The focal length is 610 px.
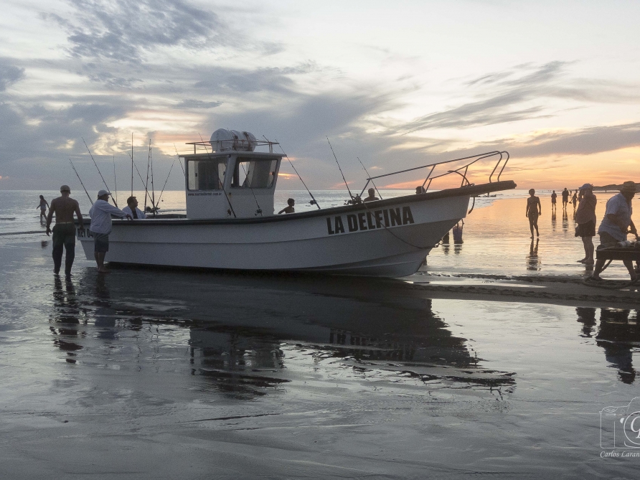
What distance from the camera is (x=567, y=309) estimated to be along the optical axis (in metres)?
7.99

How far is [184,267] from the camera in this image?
1312 cm

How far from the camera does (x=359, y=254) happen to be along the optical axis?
36.4 feet

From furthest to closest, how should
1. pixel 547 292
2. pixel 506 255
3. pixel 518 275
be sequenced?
1. pixel 506 255
2. pixel 518 275
3. pixel 547 292

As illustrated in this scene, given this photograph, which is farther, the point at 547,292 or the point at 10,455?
the point at 547,292

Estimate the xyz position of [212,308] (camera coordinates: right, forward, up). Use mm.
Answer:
(-1502, 8546, -959)

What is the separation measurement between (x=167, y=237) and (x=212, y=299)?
4.21 meters

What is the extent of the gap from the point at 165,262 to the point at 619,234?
8952 millimetres

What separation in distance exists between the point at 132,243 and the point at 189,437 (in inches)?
424

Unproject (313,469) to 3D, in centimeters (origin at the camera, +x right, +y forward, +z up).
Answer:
(-3, 328, -123)

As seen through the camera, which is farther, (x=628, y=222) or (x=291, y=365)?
(x=628, y=222)

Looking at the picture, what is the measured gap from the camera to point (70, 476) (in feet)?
10.6

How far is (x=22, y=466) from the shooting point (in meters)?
3.33

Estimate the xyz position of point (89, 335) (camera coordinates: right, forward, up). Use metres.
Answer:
(-2.52, 6.74, -1.04)

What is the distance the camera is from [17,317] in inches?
308

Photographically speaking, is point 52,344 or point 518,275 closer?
point 52,344

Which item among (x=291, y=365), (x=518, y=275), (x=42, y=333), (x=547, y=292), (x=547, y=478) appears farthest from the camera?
(x=518, y=275)

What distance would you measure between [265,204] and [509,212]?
105 feet

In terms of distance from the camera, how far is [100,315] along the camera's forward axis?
7979 mm

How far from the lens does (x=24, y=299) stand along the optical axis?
9.29m

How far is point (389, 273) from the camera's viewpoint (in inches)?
442

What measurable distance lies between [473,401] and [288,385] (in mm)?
1420

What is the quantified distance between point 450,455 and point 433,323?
3900mm
